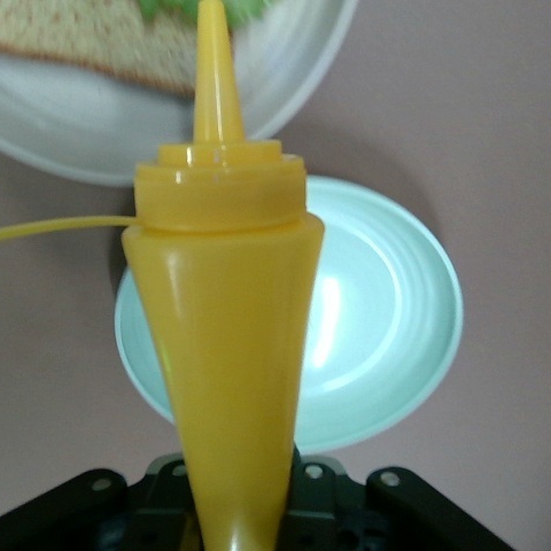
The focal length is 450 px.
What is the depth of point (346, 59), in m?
0.21
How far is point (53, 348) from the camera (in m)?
0.29
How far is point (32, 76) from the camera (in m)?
0.20
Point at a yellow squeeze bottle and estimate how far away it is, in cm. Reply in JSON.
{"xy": [223, 247], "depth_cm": 8.4}
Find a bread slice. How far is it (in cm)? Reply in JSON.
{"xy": [100, 35], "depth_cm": 17.7}
